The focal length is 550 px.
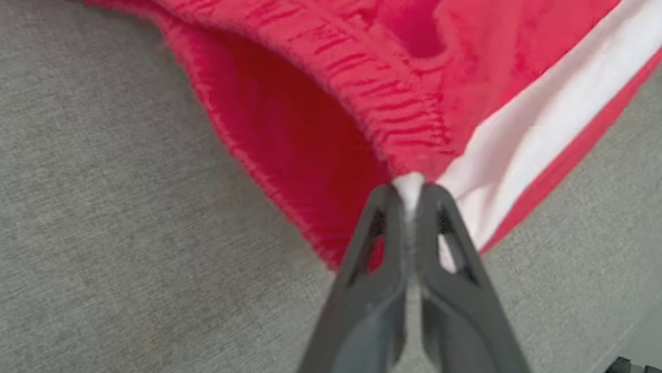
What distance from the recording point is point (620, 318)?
0.276 m

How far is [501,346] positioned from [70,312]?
155 mm

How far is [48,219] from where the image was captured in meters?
0.188

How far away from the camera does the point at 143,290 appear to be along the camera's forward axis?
0.638 feet

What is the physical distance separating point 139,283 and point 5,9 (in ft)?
0.334

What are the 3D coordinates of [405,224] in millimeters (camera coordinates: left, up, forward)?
(-13, -6, 93)

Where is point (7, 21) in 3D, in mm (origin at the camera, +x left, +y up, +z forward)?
(106, 55, 195)

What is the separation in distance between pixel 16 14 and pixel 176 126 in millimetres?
63

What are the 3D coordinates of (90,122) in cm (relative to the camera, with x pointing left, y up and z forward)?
(7.9, 2.2, 19.8)

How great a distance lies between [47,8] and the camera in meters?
0.201

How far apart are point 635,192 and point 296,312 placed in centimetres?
20.9

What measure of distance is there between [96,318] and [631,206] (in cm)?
26.4

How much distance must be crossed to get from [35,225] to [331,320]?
14.3 cm

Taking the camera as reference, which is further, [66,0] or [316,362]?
[66,0]

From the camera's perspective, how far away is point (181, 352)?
0.640 feet

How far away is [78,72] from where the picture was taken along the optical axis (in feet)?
0.655

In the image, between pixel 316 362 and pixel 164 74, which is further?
pixel 164 74

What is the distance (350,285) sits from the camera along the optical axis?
0.264ft

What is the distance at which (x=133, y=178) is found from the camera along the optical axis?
19.9 centimetres

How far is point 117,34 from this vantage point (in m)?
0.207
